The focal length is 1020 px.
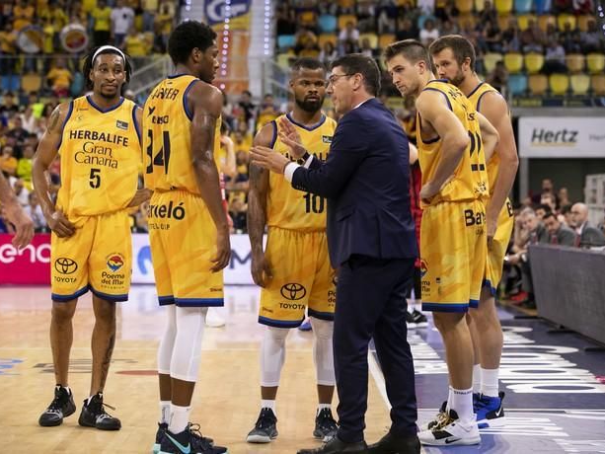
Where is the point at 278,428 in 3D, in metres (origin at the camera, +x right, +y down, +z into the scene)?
(-0.14, 1.21, 6.14)

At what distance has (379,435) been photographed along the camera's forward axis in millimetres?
5873

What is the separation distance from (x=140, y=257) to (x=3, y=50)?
9.62m

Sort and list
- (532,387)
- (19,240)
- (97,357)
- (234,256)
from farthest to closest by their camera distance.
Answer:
1. (234,256)
2. (532,387)
3. (97,357)
4. (19,240)

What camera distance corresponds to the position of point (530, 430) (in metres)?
6.06

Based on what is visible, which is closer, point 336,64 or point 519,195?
point 336,64

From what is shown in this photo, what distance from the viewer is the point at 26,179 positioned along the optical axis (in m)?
21.4

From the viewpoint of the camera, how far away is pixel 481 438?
231 inches

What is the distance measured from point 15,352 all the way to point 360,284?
17.2 feet

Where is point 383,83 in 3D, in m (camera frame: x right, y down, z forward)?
(1.66, -2.95, 21.05)

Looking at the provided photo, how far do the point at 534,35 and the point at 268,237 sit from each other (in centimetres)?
2004

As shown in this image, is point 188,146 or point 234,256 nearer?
point 188,146

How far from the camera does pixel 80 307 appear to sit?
13829mm

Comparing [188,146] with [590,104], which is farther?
[590,104]

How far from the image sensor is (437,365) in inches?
339

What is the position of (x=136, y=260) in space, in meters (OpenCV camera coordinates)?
(-2.88, 0.57, 17.71)

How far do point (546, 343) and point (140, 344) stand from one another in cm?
402

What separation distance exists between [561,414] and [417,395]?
1065 mm

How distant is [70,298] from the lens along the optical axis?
20.9 feet

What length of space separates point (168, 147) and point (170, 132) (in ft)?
0.26

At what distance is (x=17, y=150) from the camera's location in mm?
21517

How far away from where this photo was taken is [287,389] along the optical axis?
746 centimetres

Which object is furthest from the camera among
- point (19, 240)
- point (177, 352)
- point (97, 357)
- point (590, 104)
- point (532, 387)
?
point (590, 104)
